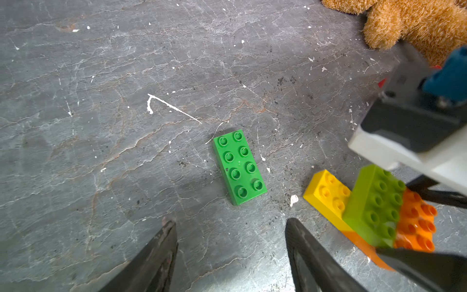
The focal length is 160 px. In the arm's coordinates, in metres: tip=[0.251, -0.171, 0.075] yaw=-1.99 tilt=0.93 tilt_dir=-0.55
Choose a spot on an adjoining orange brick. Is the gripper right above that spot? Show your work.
Adjoining orange brick: pixel (416, 229)
Spot straight below the gripper: (221, 228)
Error right in the image ~ 0.162 m
Error up in the image ~ -0.002 m
Image right, in the arm's axes = (cos(yaw), sin(yaw)) = (cos(-1.99), sin(-1.99)) = (-0.407, -0.913)
Image up, in the arm's axes = (-sin(yaw), cos(yaw)) = (0.913, -0.407)
Move = error right * image right + error up * image up = 0.162 * (-0.407, -0.913) + (-0.002) * (0.913, -0.407) = (-0.068, -0.147) m
Target = tip + move = (0.251, -0.171) + (-0.068, -0.147) = (0.183, -0.318) m
Distance to move = sqrt((-0.068)**2 + (-0.147)**2) = 0.162 m
Lined up (within 0.02 m)? 0.162 >= 0.02, so no
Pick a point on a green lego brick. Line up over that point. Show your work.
Green lego brick: pixel (237, 164)
Spot straight below the gripper: (221, 228)
Error right in the image ~ 0.011 m
Error up in the image ~ 0.052 m
Image right, in the arm's axes = (cos(yaw), sin(yaw)) = (cos(-1.99), sin(-1.99)) = (-0.407, -0.913)
Image up, in the arm's axes = (-sin(yaw), cos(yaw)) = (0.913, -0.407)
Move = error right * image right + error up * image up = 0.011 * (-0.407, -0.913) + 0.052 * (0.913, -0.407) = (0.043, -0.031) m
Target = tip + move = (0.251, -0.171) + (0.043, -0.031) = (0.294, -0.202) m
Distance to move = sqrt(0.043**2 + (-0.031)**2) = 0.053 m
Lined up before moving (within 0.02 m)? 0.053 >= 0.02, so no
